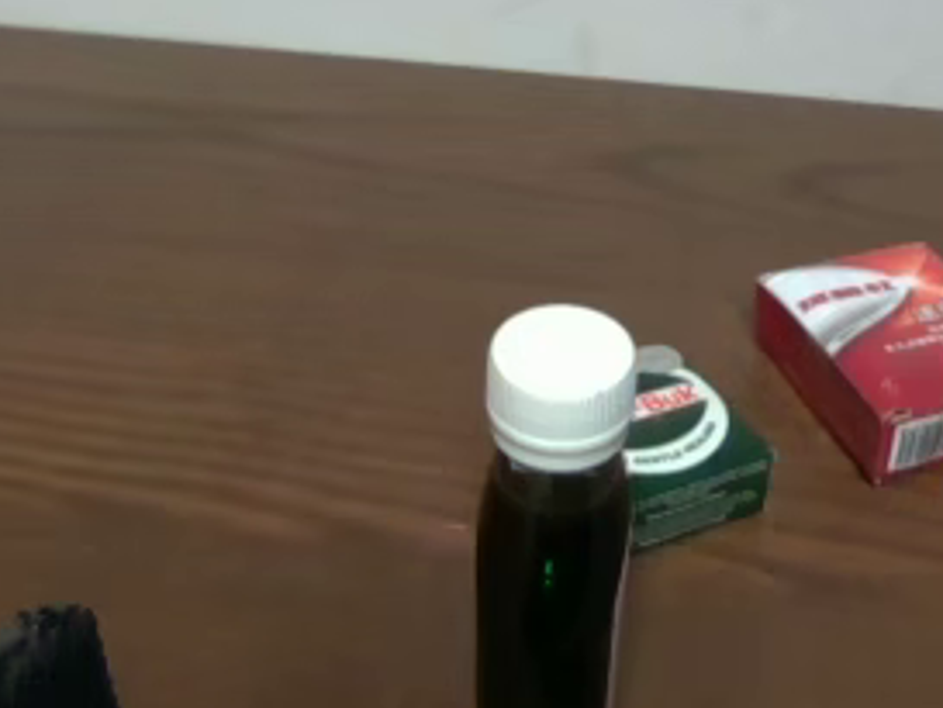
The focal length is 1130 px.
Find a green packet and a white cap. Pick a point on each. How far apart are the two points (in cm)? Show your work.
Green packet: pixel (696, 454), depth ~ 32.3 cm
White cap: pixel (561, 385), depth ~ 21.1 cm
Offset across the image ~ 4.7 cm
Depth offset = 32.3 - 21.1 = 11.2 cm
Straight-line distance = sqrt(offset across the image**2 + depth offset**2) = sqrt(4.7**2 + 11.2**2) = 12.1 cm
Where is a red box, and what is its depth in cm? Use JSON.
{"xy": [903, 364], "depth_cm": 35.7}
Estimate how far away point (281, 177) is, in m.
0.501
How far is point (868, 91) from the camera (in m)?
0.605
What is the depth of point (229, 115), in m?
0.552
